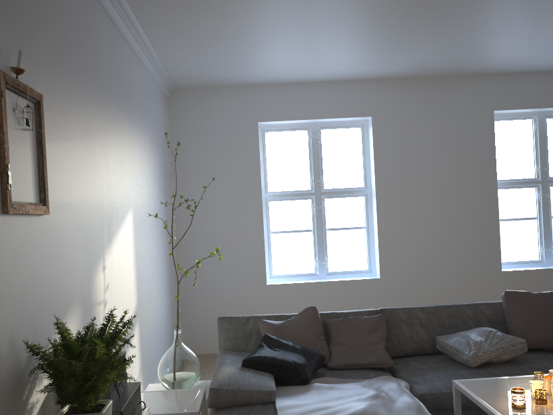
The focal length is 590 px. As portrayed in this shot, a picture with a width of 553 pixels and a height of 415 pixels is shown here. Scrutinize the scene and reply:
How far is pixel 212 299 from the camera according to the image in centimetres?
617

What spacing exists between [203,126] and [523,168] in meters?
3.55

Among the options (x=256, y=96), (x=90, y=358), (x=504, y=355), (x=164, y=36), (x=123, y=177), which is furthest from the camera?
(x=256, y=96)

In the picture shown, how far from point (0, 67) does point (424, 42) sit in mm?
3824

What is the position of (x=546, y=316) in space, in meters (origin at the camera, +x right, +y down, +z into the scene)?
(1.74, 0.70, 3.80)

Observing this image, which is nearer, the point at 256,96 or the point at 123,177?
the point at 123,177

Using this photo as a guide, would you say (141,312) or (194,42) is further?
(194,42)

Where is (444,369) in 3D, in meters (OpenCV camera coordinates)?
(0.99, 0.96, 3.49)

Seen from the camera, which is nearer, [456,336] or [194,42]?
[456,336]

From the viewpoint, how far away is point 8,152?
75.9 inches

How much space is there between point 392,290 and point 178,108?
9.68 feet

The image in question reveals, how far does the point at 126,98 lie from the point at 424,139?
11.2 ft

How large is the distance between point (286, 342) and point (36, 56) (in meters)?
2.12

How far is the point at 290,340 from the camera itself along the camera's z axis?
3.72 meters

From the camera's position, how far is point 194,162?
20.3 ft

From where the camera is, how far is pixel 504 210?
658 cm

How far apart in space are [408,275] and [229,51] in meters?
3.00

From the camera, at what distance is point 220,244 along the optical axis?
243 inches

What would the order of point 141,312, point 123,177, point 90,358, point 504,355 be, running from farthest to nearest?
point 141,312
point 123,177
point 504,355
point 90,358

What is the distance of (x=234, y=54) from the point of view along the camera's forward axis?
16.5 ft

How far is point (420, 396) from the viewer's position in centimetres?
312

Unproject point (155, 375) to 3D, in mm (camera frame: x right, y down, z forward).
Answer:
(-937, 1301, 4534)

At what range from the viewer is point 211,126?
6.20m
